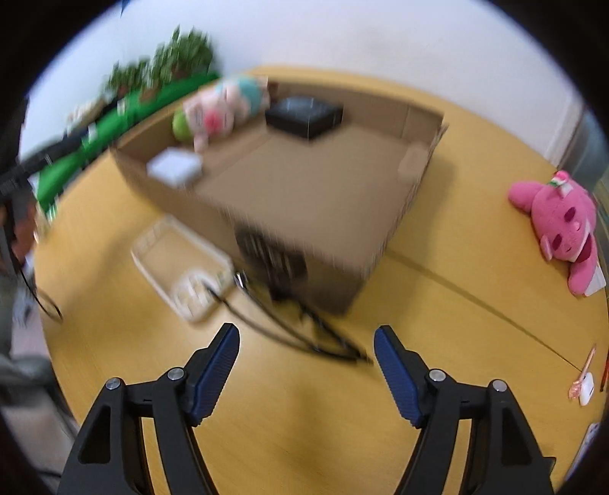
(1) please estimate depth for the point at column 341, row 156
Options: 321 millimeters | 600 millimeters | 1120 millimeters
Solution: 321 millimeters
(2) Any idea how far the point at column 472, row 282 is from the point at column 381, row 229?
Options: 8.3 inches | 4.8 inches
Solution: 4.8 inches
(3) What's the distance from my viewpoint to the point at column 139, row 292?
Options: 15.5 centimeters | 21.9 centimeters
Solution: 21.9 centimeters
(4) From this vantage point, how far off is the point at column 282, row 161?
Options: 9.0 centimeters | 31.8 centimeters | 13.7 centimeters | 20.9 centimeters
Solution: 31.8 centimeters
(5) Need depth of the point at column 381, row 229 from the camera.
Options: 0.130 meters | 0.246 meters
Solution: 0.246 meters
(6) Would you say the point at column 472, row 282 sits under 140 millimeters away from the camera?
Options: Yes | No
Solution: No
